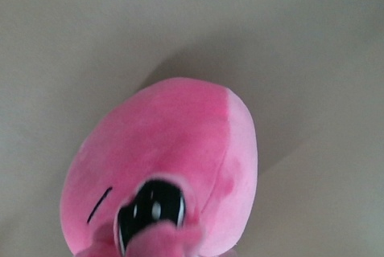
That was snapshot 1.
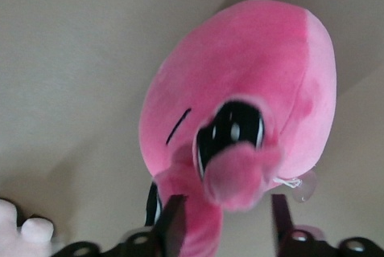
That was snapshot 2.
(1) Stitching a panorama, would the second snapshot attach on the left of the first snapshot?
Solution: yes
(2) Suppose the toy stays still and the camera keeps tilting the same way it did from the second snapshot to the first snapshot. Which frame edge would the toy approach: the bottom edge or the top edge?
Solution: the bottom edge
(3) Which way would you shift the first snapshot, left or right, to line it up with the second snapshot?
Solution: right
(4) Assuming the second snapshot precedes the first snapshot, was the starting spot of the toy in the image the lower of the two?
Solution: no
